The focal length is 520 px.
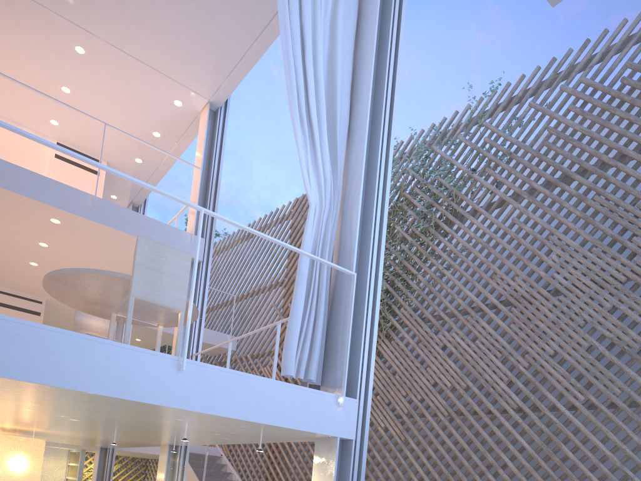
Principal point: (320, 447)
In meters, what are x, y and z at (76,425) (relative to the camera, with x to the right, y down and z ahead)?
(-1.28, -0.12, 2.69)

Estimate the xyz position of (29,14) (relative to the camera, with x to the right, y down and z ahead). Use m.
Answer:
(-1.78, -2.65, 3.15)

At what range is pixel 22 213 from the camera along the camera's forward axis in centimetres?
323

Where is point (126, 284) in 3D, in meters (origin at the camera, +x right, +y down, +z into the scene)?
(-0.73, -0.62, 1.94)

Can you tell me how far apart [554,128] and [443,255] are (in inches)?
41.2

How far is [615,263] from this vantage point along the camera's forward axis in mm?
3060

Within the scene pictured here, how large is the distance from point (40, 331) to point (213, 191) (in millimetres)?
2786

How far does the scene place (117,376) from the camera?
5.02 ft

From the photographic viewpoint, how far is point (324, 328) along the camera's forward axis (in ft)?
7.09

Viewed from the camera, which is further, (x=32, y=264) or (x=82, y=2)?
(x=32, y=264)

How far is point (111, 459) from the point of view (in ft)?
16.7

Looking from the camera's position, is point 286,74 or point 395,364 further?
point 395,364

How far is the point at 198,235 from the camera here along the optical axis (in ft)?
5.46

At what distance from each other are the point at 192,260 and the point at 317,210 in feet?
6.01

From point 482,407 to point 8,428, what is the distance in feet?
13.3

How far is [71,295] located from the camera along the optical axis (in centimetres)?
214

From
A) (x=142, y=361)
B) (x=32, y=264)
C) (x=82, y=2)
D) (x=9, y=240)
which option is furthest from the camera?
(x=32, y=264)

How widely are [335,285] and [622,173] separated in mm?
3604

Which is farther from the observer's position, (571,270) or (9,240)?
(9,240)

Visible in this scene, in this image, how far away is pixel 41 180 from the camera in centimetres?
307

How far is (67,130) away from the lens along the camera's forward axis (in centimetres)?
420

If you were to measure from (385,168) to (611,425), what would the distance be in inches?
116

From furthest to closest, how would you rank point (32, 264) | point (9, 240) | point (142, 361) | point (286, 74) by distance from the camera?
point (32, 264)
point (9, 240)
point (286, 74)
point (142, 361)
